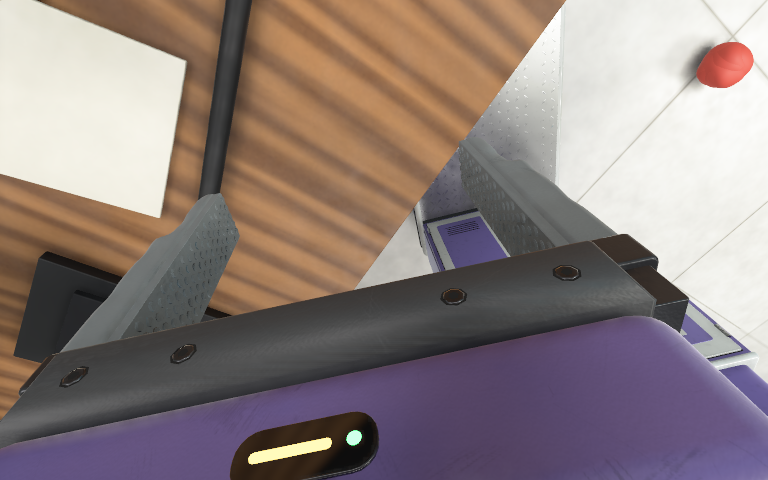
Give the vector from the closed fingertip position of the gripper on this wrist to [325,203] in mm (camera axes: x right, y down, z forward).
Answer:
(-60, -25, 332)

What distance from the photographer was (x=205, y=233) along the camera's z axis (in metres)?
0.15

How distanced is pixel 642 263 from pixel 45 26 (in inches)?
20.80

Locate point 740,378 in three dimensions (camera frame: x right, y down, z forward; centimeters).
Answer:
(64.3, 25.0, 69.7)

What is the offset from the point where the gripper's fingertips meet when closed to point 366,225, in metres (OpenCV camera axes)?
(-0.006, 0.003, 0.357)

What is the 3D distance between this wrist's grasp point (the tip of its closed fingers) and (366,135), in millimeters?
308

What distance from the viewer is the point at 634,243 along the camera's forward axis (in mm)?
87

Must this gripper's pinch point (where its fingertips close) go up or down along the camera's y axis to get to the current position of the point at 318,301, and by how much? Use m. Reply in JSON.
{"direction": "down", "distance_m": 0.036}

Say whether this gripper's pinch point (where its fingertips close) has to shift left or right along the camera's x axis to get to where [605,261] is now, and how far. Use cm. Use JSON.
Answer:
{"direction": "right", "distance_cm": 5.9}

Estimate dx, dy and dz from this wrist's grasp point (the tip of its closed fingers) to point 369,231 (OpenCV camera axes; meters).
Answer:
(-0.002, 0.012, 0.362)

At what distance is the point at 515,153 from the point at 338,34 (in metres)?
0.99

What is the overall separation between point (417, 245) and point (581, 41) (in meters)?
0.94

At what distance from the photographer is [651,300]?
60mm

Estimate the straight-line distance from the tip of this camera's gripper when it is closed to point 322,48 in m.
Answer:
0.30

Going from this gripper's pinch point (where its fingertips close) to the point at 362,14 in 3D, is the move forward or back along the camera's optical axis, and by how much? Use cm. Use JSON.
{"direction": "forward", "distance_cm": 22.2}

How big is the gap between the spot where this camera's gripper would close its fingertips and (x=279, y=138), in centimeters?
31.6

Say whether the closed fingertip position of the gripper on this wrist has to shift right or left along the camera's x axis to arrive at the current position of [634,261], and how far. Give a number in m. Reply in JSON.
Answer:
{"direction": "right", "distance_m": 0.072}

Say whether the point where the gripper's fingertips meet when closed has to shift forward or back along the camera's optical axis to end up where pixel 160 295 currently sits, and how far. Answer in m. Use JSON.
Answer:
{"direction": "back", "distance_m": 0.066}

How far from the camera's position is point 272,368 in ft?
0.21

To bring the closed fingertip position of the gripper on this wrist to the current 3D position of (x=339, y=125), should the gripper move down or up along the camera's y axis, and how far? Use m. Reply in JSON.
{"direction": "up", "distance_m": 0.114}
